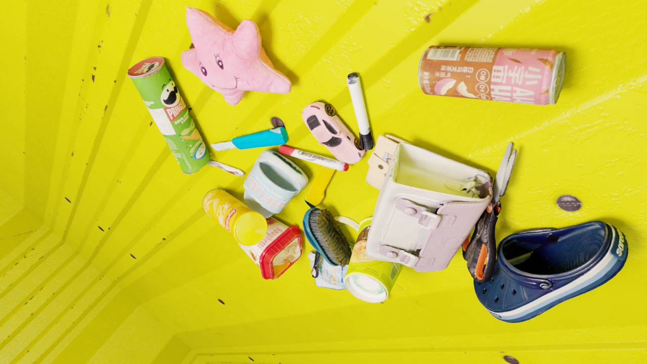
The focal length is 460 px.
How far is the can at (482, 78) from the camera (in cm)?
51.6
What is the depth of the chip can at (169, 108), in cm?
92.0
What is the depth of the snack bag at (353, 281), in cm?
102.9
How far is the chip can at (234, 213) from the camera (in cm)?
99.3
